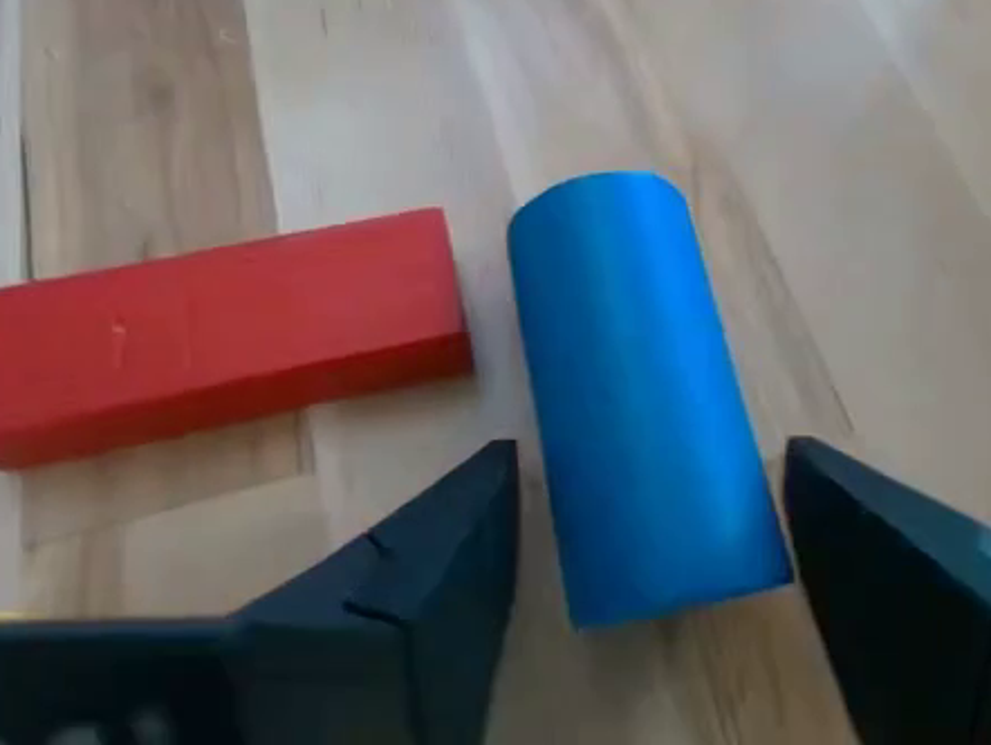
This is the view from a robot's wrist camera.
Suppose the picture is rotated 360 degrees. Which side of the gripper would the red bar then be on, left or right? left
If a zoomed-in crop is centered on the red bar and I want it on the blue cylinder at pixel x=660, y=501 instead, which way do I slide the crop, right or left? right
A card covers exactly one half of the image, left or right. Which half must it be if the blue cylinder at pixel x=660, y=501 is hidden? right
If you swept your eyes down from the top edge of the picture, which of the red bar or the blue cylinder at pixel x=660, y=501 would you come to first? the red bar
